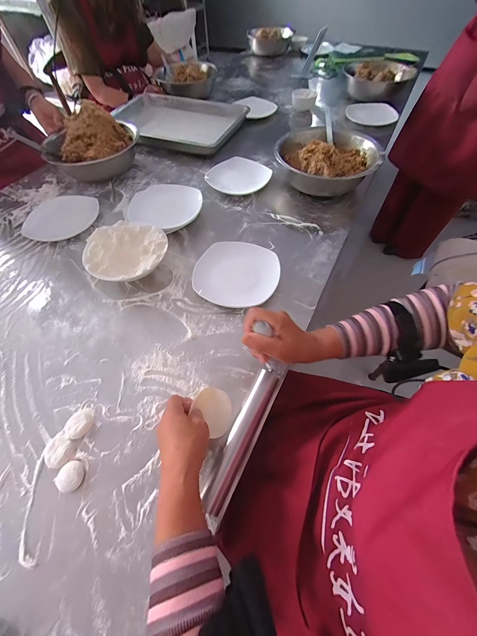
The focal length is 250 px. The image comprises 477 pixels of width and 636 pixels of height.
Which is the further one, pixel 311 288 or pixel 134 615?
pixel 311 288

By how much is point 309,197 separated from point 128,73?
1.187m

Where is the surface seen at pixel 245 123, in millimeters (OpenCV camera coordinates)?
(26, -768, 978)

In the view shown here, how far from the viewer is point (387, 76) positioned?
39.43 inches

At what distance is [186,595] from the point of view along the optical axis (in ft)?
0.674

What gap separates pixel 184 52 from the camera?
5.477ft

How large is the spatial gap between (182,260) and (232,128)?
59.2 cm

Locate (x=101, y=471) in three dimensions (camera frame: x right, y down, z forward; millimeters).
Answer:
(-199, 223, 360)

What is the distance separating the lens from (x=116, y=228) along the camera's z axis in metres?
0.530

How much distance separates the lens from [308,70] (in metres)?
1.232

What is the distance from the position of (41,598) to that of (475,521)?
45.6 centimetres

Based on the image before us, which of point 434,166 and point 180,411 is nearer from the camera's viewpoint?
point 180,411

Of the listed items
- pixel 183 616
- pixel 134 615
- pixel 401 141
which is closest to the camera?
pixel 183 616

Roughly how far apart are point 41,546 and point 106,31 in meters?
1.724

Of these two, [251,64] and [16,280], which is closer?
[16,280]

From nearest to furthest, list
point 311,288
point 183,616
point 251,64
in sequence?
point 183,616 → point 311,288 → point 251,64

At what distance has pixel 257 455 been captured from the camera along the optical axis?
0.419 meters

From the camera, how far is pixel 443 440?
205mm

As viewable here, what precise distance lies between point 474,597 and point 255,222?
2.167 feet

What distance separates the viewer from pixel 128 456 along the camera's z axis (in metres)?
0.369

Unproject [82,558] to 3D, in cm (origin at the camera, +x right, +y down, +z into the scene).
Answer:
(-19.5, 30.1, 31.0)

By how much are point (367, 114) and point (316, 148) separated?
0.545 meters

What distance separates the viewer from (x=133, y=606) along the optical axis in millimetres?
292
